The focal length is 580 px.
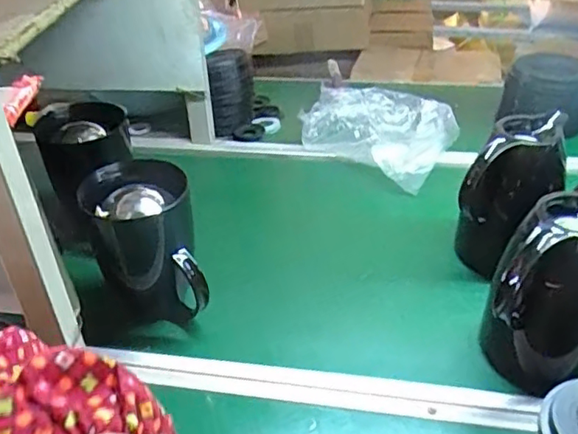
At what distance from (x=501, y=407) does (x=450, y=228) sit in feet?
0.957

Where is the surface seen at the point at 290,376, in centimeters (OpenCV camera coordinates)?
(0.2, 18.4, 67.3)

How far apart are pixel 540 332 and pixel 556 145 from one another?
241 mm

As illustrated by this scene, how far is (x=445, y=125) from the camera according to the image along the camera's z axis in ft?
3.404

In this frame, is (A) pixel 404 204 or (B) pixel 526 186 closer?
(B) pixel 526 186

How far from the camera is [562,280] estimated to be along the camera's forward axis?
0.629 meters

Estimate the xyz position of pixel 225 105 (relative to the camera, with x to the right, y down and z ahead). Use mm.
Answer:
(-126, -218, 1136)

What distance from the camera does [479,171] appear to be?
0.722m

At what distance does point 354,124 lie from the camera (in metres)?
1.078

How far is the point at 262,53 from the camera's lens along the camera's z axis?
1895mm

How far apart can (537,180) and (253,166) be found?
0.524m

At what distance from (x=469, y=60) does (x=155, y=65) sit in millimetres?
1188

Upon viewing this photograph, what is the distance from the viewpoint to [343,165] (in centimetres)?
107.6

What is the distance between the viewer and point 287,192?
105.7 centimetres

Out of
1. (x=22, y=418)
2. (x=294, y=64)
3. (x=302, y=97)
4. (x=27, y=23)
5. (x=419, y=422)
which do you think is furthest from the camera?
(x=294, y=64)

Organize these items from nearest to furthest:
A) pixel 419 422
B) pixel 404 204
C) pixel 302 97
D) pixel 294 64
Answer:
1. pixel 419 422
2. pixel 404 204
3. pixel 302 97
4. pixel 294 64

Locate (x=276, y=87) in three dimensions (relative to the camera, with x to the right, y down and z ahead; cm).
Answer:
(-3.0, -29.4, 131.4)

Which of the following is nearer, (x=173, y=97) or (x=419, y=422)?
(x=419, y=422)

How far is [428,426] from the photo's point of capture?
62.1cm

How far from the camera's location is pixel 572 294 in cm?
62.9

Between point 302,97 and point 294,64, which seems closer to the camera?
point 302,97

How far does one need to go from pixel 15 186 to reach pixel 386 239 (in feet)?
1.797

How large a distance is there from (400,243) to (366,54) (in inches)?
43.27
